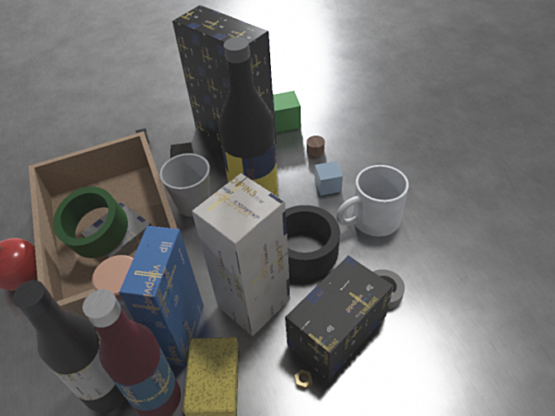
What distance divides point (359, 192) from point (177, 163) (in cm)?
29.6

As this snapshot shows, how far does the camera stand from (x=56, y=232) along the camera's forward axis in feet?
2.278

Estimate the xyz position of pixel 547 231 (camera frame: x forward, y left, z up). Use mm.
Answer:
(752, -395, -35)

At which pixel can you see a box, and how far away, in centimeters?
(245, 251), 52.5 centimeters

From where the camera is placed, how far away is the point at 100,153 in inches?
32.39

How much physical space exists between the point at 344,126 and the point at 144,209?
40.1 cm

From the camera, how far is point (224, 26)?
2.492ft

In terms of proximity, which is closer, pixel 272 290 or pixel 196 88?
pixel 272 290

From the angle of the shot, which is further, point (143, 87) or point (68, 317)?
point (143, 87)

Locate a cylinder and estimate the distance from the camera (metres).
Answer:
(315,146), 0.866 metres

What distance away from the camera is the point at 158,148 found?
3.019 ft

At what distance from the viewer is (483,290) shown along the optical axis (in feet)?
2.264

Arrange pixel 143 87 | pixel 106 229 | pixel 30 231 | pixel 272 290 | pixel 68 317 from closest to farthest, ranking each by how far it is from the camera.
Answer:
1. pixel 68 317
2. pixel 272 290
3. pixel 106 229
4. pixel 30 231
5. pixel 143 87

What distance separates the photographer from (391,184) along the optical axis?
0.765m

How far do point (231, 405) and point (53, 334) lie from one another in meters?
0.221

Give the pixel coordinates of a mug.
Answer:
[375, 210]

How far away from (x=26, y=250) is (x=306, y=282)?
0.412 metres

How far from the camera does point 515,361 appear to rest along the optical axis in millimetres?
623

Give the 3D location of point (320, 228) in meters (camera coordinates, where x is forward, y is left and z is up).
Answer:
(0.752, -0.064, -0.031)

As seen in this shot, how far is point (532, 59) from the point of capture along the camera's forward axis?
3.406 feet
